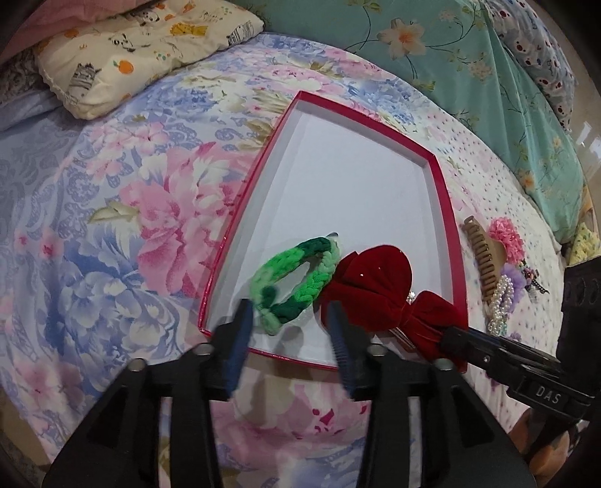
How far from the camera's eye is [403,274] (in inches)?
6.41

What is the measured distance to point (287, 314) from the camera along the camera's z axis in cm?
13.6

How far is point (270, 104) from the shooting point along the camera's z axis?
0.853 feet

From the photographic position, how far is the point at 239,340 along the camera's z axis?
8.8 centimetres

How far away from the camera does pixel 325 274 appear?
15.2 centimetres

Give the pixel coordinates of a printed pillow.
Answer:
[130,49]

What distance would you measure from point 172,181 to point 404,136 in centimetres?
29.0

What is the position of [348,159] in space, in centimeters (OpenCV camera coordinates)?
(6.6, -10.0, 24.5)

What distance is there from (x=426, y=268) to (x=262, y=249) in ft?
0.542

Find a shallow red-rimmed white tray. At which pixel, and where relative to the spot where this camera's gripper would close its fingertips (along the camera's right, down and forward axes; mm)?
(444, 210), offset (186, -79, 101)

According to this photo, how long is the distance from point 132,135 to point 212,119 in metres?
0.090

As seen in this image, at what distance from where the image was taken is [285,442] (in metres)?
0.113

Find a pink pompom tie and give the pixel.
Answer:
(505, 234)

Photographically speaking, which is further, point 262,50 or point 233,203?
point 262,50

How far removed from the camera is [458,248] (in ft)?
0.649

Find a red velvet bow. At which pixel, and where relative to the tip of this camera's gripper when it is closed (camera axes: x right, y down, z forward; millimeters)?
[379,290], offset (65, -4, 26)

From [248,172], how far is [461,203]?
32.0 centimetres

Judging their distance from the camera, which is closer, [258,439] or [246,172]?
[258,439]

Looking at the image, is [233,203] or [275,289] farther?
[233,203]

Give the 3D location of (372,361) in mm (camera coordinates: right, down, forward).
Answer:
(30, 41, 73)

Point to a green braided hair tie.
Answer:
(293,279)

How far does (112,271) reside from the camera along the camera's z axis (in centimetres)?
12.8
